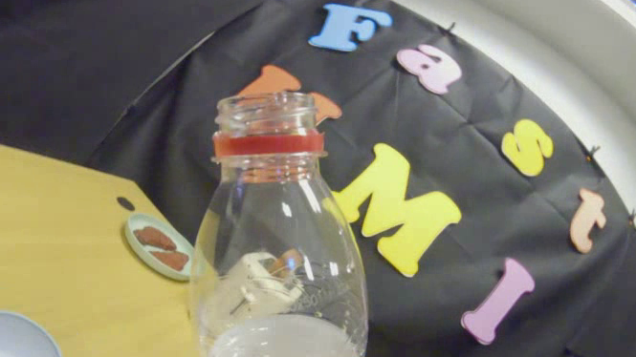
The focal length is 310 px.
Question: how far apart the black cloth wall near (524,350) and the spot at (249,114)
(in m) Tell me briefly.
Answer: roughly 1.080 meters

Question: Is the camera more than 2 meters away from the spot at (198,186)?
Answer: nope

Question: Find the distance between the spot at (330,103) and the camera. (in m) Tell me briefly.
Answer: Roughly 1.002 meters from the viewpoint.

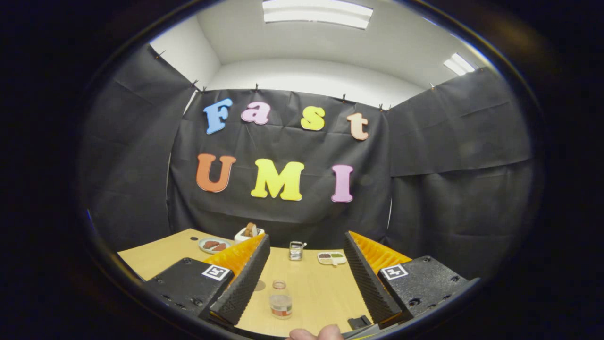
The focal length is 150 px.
Question: how far apart the spot at (302,169) and the spot at (336,75)
(in m) Tell me briefly.
Answer: roughly 1.362 meters

Question: Is the camera more than 0.3 meters away from the spot at (298,270)?
Answer: yep

Question: Find the distance between the spot at (339,177) and the camera. (in m) Tell me briefly.
Answer: Roughly 1.067 meters from the viewpoint.

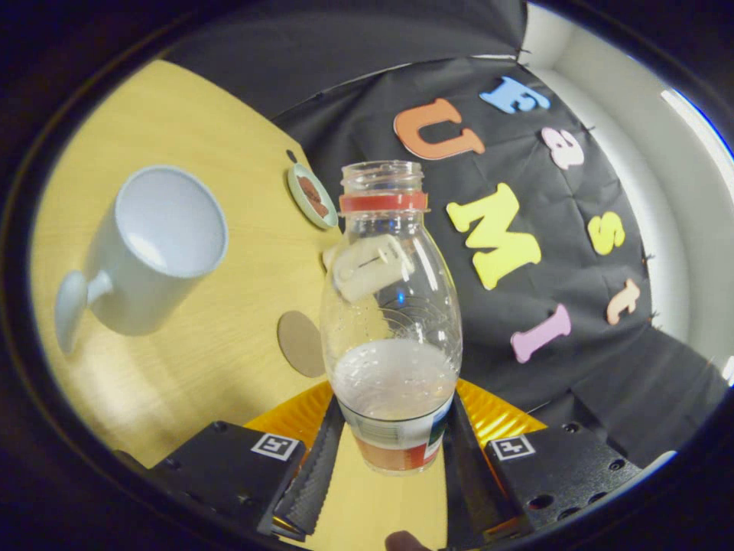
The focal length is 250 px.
Question: how far apart the colourful label near (399,443) and the yellow wooden tabletop near (204,367)
(in m) Tell me briefly.
Answer: roughly 0.174 meters

Question: Is the camera more than 0.22 meters away from the colourful label near (399,443)?
Answer: nope

Question: Find the distance between the spot at (222,379) and the camera. (in m) Tell me briefly.
Answer: Roughly 0.178 meters from the viewpoint.

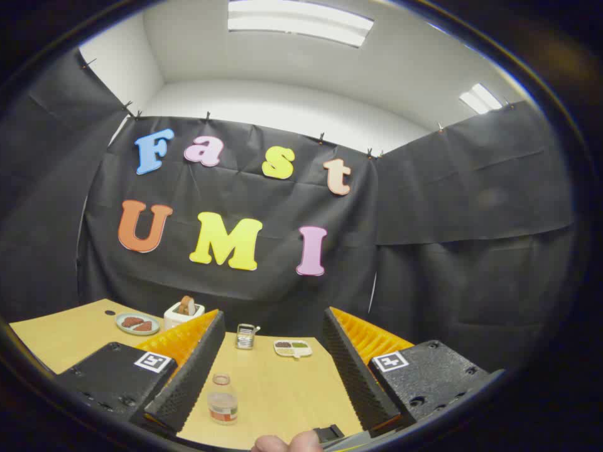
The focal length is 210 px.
Question: how far apart the divided dish near (293,348) and the rack near (245,336)
(in m) Tell me briefly.
Answer: roughly 0.206 meters

Question: Is the camera more than 0.4 meters away from the rack near (245,336)?
Answer: yep

Question: Find the distance between the divided dish near (293,348) and the camera. (in m) Tell me briefly.
Answer: Roughly 0.706 meters from the viewpoint.

